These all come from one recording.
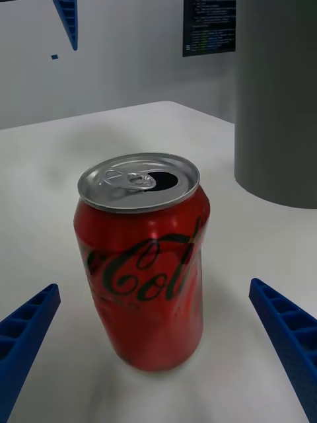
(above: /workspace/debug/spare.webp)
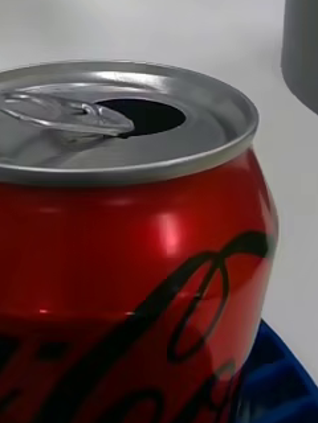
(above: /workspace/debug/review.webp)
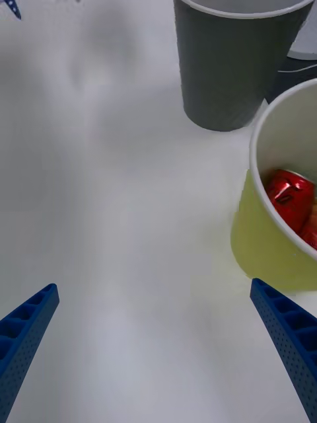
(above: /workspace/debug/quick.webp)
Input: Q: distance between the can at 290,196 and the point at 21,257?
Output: Approx. 0.426 m
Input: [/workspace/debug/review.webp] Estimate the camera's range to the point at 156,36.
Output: Approx. 0.388 m
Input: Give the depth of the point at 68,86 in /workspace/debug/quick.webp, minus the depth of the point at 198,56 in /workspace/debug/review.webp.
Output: 0.243 m
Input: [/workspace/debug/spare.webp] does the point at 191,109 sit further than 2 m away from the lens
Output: No
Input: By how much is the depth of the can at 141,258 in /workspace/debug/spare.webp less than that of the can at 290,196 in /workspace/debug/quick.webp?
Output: 0.232 m
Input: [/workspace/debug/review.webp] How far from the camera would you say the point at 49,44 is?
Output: Approx. 0.376 m
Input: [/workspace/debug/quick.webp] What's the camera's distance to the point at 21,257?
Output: Approx. 0.436 m
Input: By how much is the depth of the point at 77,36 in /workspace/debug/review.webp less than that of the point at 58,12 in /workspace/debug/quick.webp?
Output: 0.346 m
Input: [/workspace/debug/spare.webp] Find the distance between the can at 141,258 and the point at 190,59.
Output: Approx. 1.620 m
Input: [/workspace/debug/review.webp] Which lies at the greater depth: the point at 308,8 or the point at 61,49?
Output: The point at 61,49
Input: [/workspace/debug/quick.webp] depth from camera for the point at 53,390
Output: Approx. 0.357 m
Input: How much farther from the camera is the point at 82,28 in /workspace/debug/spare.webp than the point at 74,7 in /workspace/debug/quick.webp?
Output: 0.443 m
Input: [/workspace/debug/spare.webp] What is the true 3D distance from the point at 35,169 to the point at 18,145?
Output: Approx. 0.149 m
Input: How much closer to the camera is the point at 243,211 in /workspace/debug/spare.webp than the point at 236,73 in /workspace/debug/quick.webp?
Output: 0.081 m
